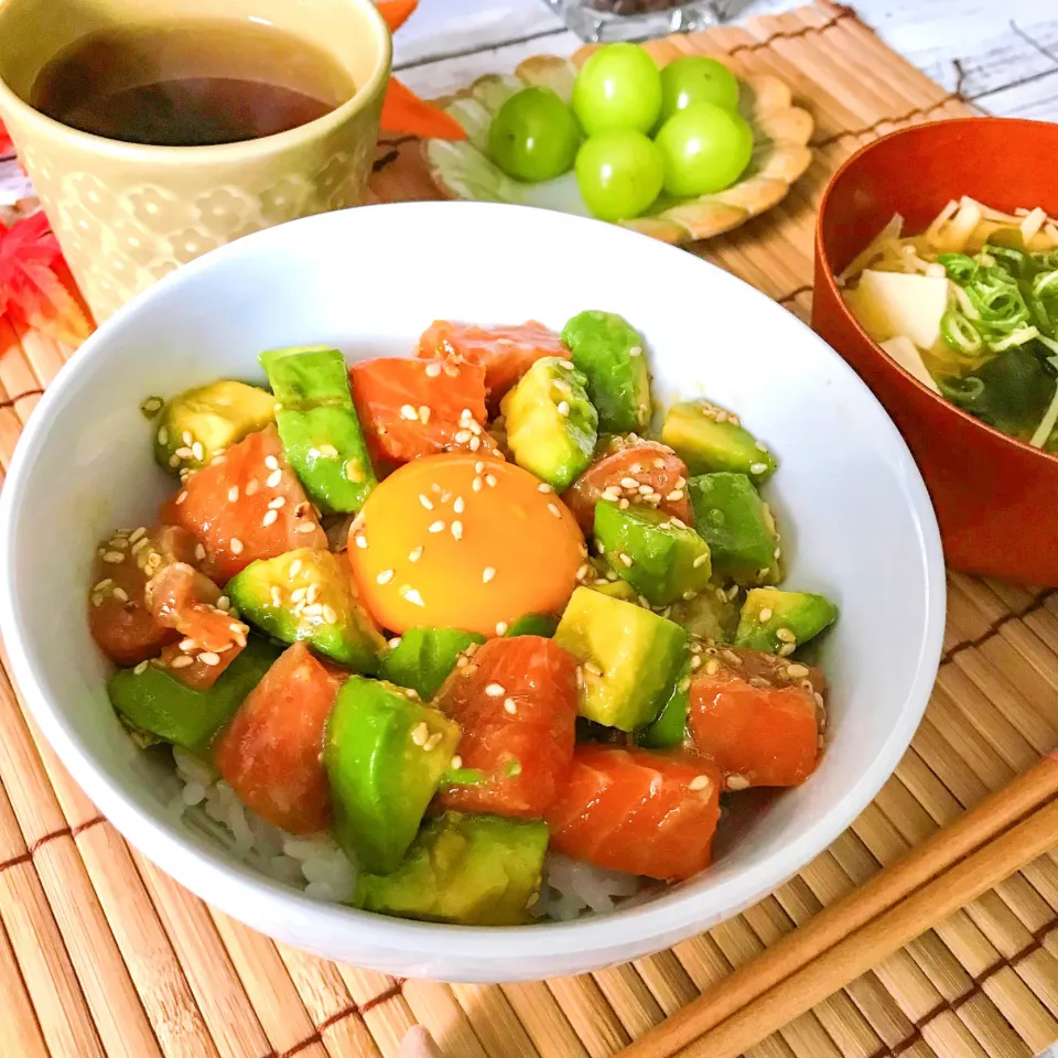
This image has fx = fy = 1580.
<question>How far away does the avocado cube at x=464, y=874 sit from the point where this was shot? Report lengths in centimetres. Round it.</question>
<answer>27 cm</answer>
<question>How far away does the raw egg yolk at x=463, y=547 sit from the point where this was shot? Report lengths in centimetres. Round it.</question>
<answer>30 cm</answer>
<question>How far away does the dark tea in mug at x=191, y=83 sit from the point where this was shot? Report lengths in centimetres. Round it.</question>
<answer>37 cm</answer>
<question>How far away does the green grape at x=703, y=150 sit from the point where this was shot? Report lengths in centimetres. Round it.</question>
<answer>41 cm</answer>
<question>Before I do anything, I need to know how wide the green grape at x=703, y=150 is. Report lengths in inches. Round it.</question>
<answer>1 in</answer>
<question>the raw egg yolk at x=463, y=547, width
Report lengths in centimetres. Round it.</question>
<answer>4 cm</answer>
